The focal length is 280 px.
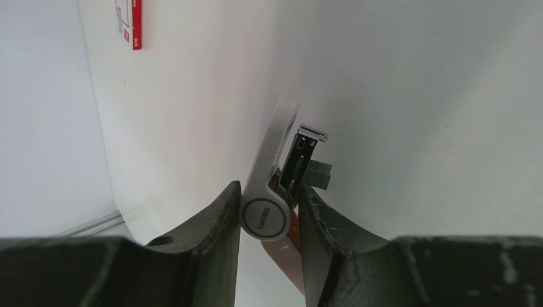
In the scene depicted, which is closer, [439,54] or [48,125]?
[439,54]

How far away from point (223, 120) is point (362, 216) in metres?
0.121

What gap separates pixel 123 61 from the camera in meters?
0.339

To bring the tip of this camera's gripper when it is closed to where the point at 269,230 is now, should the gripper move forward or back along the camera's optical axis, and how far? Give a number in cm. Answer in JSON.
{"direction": "back", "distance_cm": 2.0}

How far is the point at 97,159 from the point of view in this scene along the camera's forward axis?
0.605m

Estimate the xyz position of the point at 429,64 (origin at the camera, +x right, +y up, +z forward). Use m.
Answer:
(0.055, 0.032, 0.096)

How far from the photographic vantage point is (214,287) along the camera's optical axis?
0.229 feet

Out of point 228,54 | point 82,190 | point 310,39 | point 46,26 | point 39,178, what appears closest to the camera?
point 310,39

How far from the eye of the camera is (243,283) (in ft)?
0.884

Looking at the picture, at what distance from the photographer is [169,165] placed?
1.073ft

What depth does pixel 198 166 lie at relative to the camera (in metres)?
0.266

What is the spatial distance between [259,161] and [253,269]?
0.515 feet

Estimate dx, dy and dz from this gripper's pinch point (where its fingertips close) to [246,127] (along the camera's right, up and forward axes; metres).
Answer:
(-0.016, 0.037, 0.039)

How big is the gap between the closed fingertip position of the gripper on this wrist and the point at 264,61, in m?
0.071

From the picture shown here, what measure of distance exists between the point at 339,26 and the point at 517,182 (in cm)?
8.6

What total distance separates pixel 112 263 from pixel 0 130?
0.612m

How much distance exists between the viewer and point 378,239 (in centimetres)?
7.3

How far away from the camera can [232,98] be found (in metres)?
0.190

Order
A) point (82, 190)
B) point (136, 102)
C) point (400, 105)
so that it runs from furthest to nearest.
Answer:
1. point (82, 190)
2. point (136, 102)
3. point (400, 105)

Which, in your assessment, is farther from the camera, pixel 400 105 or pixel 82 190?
pixel 82 190

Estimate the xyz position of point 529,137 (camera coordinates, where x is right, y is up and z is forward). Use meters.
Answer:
(0.077, 0.006, 0.083)

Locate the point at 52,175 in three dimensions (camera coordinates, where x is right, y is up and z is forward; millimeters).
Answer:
(-454, -40, 560)

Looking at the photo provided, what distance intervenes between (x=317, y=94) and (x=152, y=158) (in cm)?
29.8

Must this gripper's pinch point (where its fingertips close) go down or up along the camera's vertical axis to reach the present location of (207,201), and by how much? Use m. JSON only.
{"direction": "down", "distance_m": 0.029}

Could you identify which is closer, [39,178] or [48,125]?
[48,125]

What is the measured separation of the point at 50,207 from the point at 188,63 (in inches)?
23.53

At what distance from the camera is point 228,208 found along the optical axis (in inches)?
4.05
